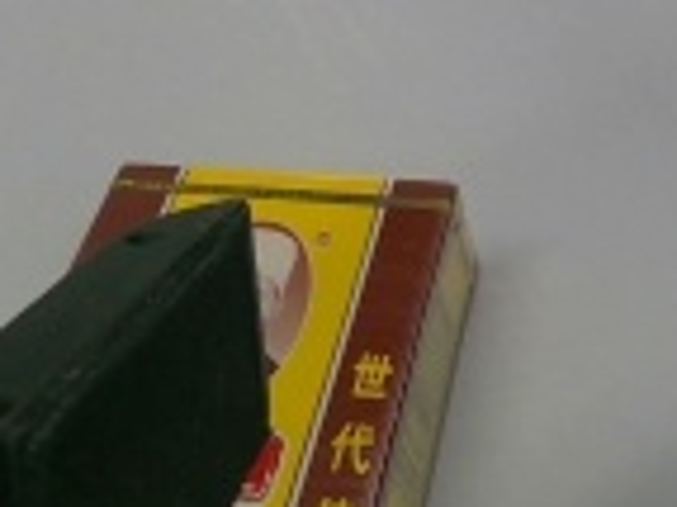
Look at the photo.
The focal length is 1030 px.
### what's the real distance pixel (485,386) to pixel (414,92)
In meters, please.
0.069 meters

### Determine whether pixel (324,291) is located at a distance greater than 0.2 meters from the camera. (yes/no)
No

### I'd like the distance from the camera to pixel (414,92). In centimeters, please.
21.1 centimeters

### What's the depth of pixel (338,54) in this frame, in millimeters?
222 millimeters

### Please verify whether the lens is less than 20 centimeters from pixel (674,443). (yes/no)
Yes

